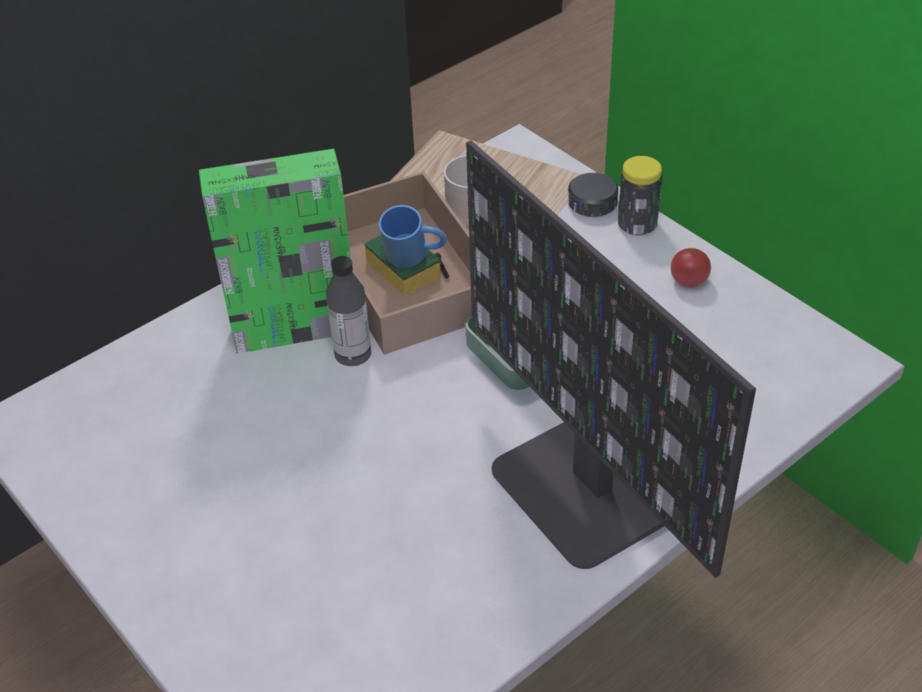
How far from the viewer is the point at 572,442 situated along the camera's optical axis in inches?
70.29

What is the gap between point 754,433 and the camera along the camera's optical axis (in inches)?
70.90

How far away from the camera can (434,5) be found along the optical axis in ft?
11.88

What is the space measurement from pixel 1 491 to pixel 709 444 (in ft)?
5.18

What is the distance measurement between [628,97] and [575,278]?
3.515 feet

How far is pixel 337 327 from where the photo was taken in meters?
1.87

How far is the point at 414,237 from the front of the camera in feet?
6.38

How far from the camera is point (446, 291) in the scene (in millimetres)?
2024

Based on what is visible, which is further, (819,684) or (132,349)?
(819,684)

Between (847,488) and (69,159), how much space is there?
158.8cm

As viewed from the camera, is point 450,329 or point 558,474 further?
point 450,329

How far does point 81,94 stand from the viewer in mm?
2104

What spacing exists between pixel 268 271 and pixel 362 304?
5.65 inches

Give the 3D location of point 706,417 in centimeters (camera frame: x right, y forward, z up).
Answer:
(26.3, 136.9, -7.7)

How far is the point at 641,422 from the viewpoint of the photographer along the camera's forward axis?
4.919 ft

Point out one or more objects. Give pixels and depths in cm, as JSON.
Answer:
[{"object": "box", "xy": [276, 244], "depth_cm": 181.7}, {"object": "bottle", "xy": [348, 314], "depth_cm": 184.4}]

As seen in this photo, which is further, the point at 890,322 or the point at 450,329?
the point at 890,322

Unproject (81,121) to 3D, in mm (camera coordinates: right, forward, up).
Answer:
(-633, 2132, 375)
